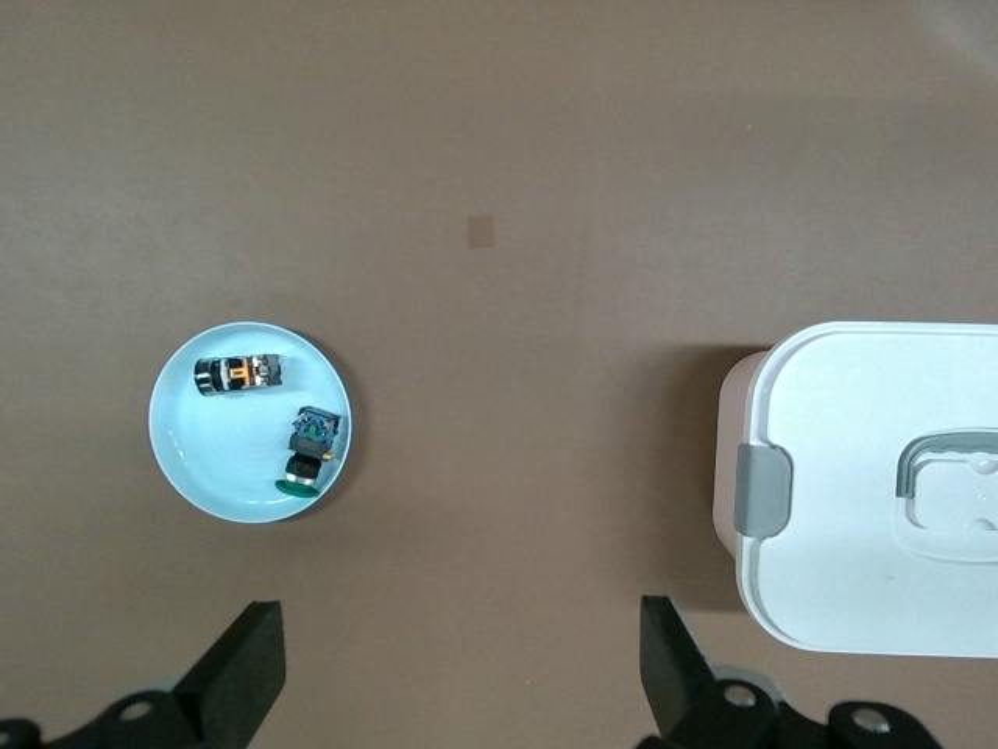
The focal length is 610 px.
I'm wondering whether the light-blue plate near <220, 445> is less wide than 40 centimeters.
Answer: Yes
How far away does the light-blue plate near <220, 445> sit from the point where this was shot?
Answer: 56.9 centimeters
